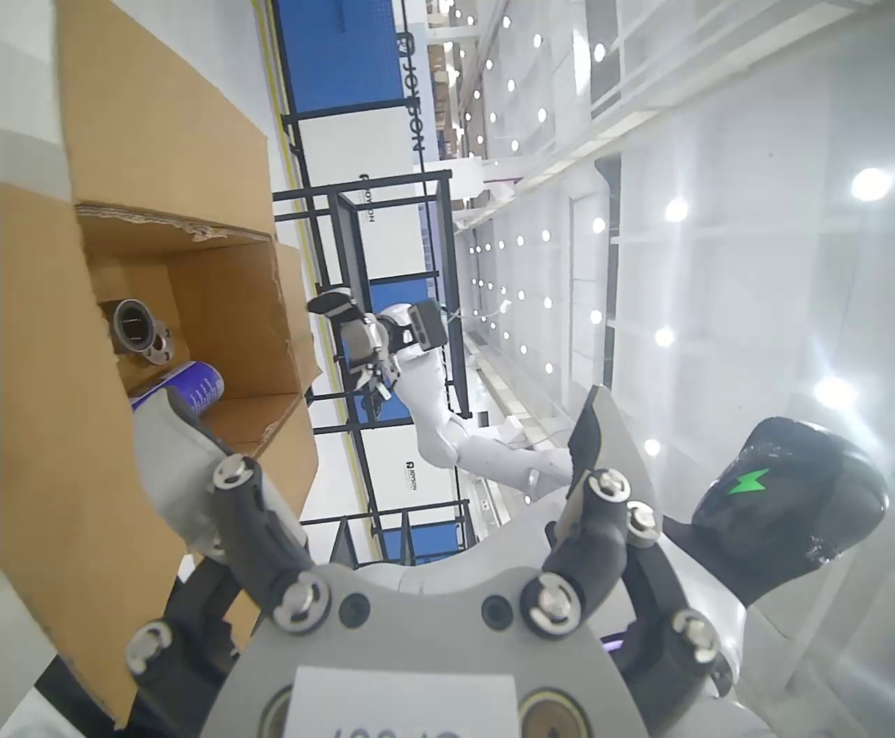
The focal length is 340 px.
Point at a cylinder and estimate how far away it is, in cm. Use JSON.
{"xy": [136, 328], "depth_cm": 35.9}
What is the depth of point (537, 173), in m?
4.605
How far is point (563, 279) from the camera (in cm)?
529.1
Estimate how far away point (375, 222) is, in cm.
295.1
